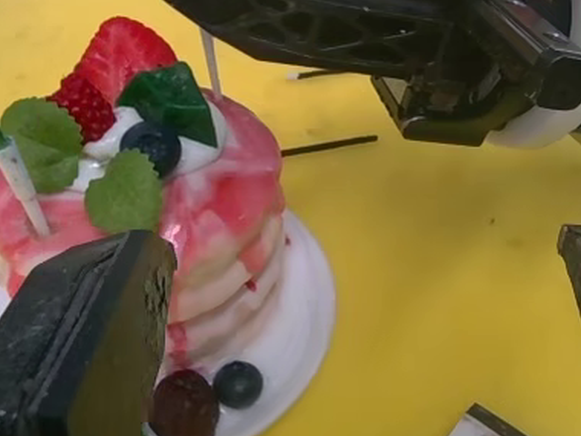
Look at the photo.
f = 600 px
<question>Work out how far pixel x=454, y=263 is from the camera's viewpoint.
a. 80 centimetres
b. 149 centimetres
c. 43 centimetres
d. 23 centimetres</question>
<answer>d.</answer>
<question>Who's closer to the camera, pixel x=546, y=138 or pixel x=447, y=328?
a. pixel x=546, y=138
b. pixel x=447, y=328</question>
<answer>a.</answer>
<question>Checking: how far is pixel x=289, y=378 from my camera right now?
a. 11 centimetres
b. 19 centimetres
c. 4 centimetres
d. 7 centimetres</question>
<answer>b.</answer>
